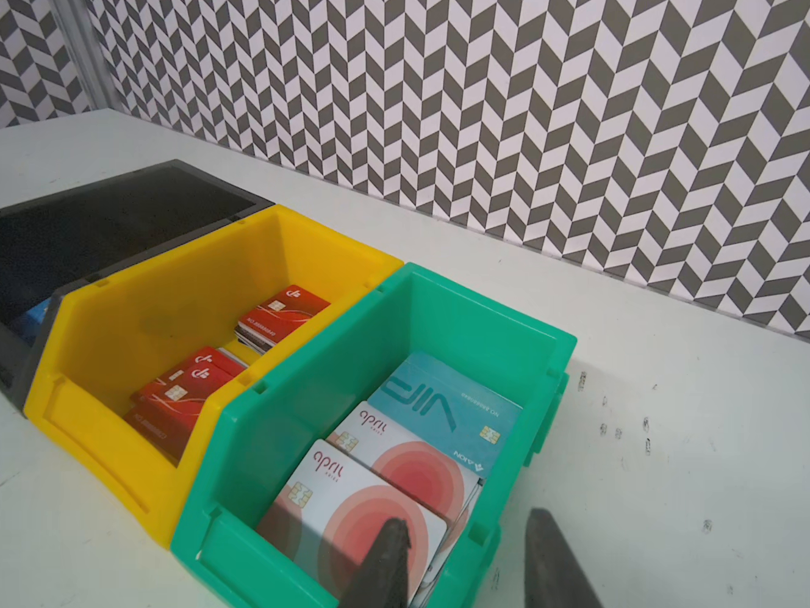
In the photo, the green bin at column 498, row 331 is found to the right of the gripper.
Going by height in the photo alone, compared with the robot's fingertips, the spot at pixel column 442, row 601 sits lower.
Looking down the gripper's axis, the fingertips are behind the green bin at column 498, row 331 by 16.7 cm.
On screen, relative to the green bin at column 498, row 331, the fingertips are lower.
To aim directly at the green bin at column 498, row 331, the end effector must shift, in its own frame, down.
